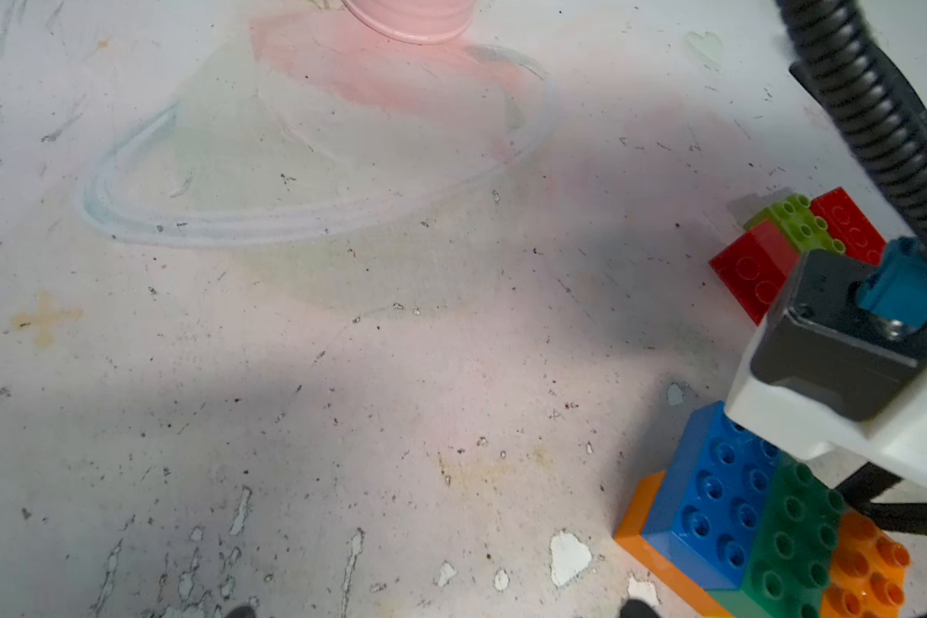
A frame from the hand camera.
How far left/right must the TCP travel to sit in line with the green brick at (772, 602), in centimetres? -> right by 12.3 centimetres
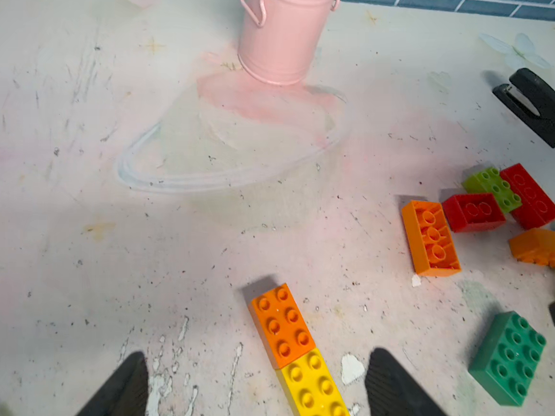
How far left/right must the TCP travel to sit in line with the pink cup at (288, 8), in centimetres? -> right by 3.0 centimetres
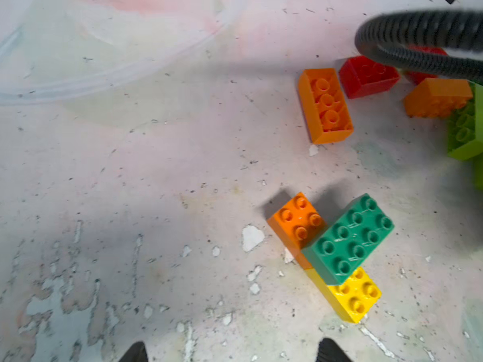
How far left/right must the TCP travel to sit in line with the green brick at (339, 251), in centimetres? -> right by 7.5 centimetres
